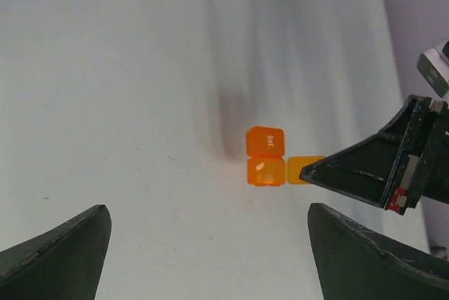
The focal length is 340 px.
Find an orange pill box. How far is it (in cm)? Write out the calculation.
Position in the image: (264, 136)
Edges: (265, 127), (265, 156)
Apparent size = 156 − 127 = 29 px
Actual size ≈ 3.0 cm
Depth = focal length × actual size / apparent size = 340 × 3.0 / 29 = 35.2 cm
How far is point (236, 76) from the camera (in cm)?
39.3
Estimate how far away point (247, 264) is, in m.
0.367
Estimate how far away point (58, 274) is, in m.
0.099
